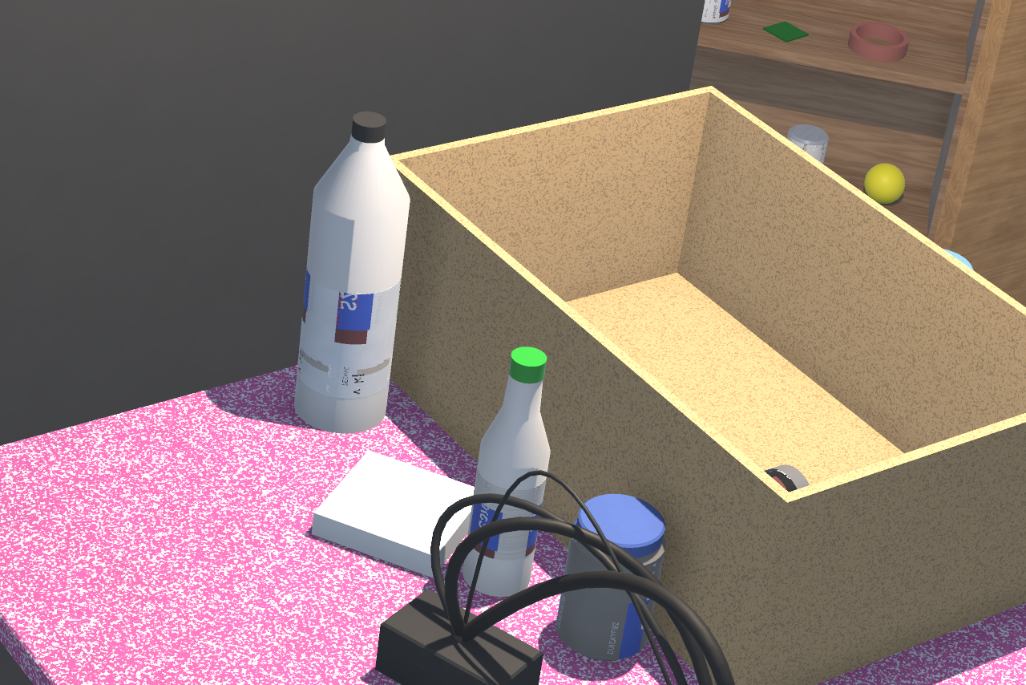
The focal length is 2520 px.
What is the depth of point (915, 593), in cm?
216.2
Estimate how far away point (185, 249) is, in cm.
270.7
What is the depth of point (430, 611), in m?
2.082
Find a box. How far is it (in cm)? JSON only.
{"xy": [393, 512], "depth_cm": 223.5}
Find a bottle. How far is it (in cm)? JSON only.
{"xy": [352, 285], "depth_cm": 228.4}
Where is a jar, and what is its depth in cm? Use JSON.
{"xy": [609, 610], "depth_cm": 210.2}
